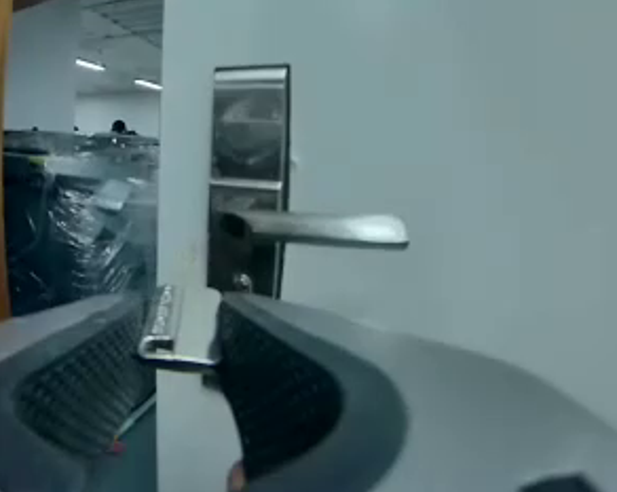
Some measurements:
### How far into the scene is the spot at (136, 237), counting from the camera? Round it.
92 cm

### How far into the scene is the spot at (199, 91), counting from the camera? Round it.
25 cm

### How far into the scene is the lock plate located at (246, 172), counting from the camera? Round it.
26 cm

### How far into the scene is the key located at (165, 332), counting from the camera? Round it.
10 cm

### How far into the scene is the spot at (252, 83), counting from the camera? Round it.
24 cm

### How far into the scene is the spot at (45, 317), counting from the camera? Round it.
7 cm

